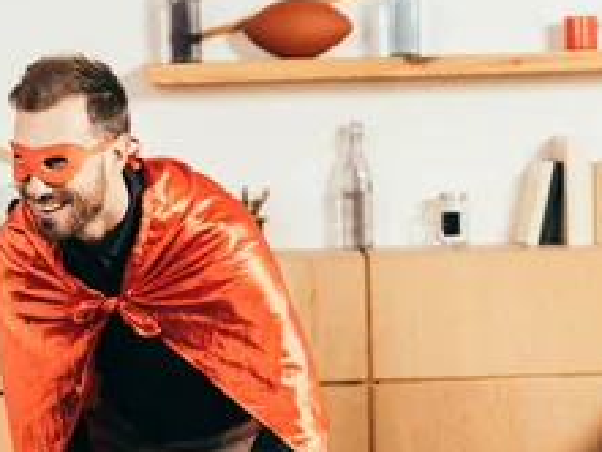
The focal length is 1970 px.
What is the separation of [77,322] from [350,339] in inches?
60.4

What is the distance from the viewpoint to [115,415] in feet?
11.6

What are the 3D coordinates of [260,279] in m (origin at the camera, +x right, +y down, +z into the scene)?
(-0.07, 0.09, 3.37)

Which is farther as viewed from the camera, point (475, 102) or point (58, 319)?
point (475, 102)

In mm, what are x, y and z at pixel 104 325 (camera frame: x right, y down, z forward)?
(-334, 170, 3345)

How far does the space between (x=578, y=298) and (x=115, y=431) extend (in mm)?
1630

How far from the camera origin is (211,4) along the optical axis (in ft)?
16.5

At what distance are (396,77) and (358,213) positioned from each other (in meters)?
0.36

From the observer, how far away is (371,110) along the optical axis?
16.7 ft

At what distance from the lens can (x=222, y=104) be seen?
504 cm

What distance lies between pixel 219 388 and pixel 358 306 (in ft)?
4.63

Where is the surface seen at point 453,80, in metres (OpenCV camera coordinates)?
(0.39, -0.37, 5.09)

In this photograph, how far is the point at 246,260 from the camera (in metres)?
3.36

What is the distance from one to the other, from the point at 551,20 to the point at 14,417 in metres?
2.22

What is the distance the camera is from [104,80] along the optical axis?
313 cm

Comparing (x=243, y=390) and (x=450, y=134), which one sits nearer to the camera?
(x=243, y=390)

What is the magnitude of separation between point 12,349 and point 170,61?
1.74 metres

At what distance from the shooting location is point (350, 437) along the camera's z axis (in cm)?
479

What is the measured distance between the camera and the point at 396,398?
15.7ft

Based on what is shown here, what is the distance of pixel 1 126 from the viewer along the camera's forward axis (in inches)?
197

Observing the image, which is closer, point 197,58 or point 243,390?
point 243,390
